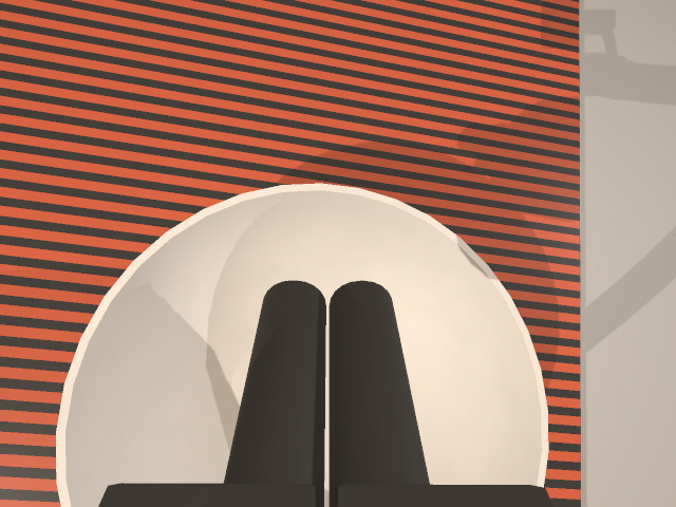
Operator: I'm wondering how far the spot at (x=450, y=370) is from the bowl seen at (x=203, y=324). Use centimetres.
Robot: 12.1 cm
Operator: At what distance from the camera does the bowl seen at (x=203, y=324) appear (centimetres)?
Robot: 21.6 cm
Operator: What's the camera depth reading for the spot at (x=324, y=149) (centimetres)?
Robot: 25.9 cm
Operator: Work out which of the spot at (x=31, y=475) and the spot at (x=608, y=227) is closer to the camera.
Robot: the spot at (x=31, y=475)
